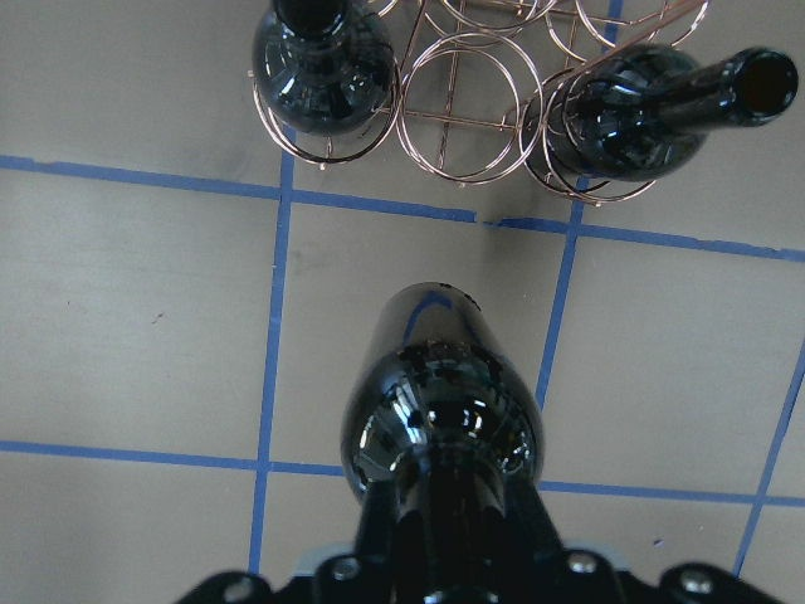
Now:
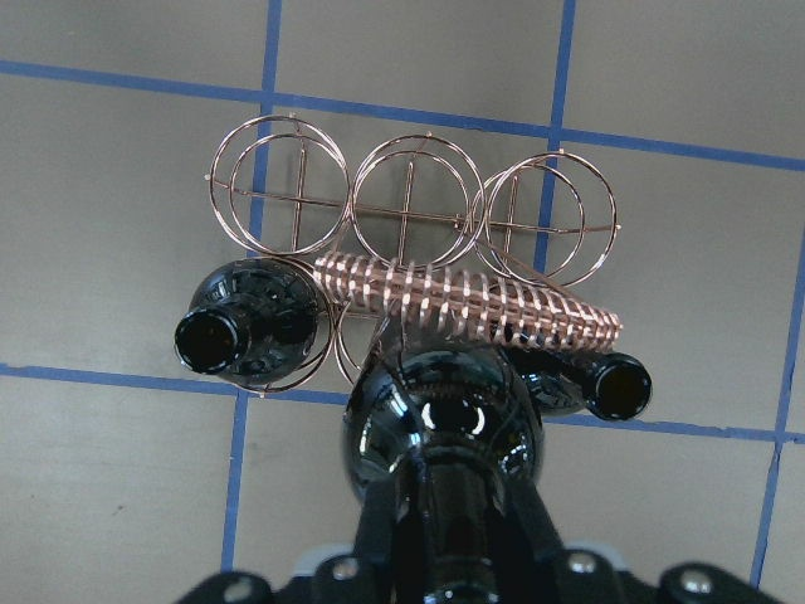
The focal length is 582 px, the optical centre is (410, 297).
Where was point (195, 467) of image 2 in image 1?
[237, 275]
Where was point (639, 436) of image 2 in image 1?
[695, 256]
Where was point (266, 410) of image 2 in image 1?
[310, 217]
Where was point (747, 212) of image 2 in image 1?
out of view
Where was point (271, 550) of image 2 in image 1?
[314, 361]
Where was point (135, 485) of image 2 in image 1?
[175, 292]
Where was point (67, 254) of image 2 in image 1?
[92, 35]
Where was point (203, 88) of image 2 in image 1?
out of view
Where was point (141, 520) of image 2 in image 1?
[182, 328]
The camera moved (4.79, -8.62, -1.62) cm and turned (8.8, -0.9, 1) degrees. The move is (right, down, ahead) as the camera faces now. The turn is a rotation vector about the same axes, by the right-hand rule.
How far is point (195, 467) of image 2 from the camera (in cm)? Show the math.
Match in image 1: (237, 275)
Lens distortion: small
Corrected for the turn = (237, 275) rotated by (-8.8, 0.9, -1) degrees = (246, 368)
Disparity in y = 368 − 467 = -99 px
Pixels from centre = 368 − 297 = 71 px
Depth = (focal length × move down − pixels from centre × move ahead) ÷ disparity = (582 × (-8.62) − 71 × (-1.62)) ÷ (-99) = (-5016.84 − (-115.02)) ÷ (-99) = -4901.82 ÷ (-99) = 49.5 cm
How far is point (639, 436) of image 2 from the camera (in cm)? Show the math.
Match in image 1: (695, 256)
Lens distortion: small
Corrected for the turn = (695, 256) rotated by (-8.8, 0.9, -1) degrees = (707, 340)
Disparity in y = 340 − 436 = -96 px
Pixels from centre = 340 − 297 = 43 px
Depth = (focal length × move down − pixels from centre × move ahead) ÷ disparity = (582 × (-8.62) − 43 × (-1.62)) ÷ (-96) = (-5016.84 − (-69.66)) ÷ (-96) = -4947.18 ÷ (-96) = 51.5 cm
